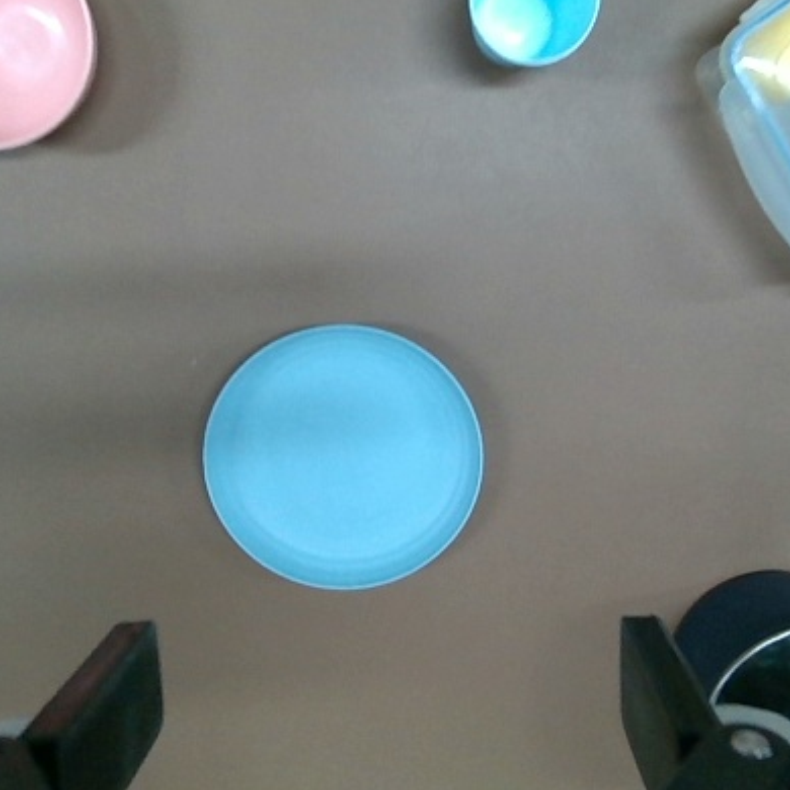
### Can you estimate how wide the light blue plate near [343, 432] actually is? Measure in metres.
0.202 metres.

### Compute the depth of the light blue plate near [343, 432] in camera coordinates. Measure in metres.
0.581 metres.

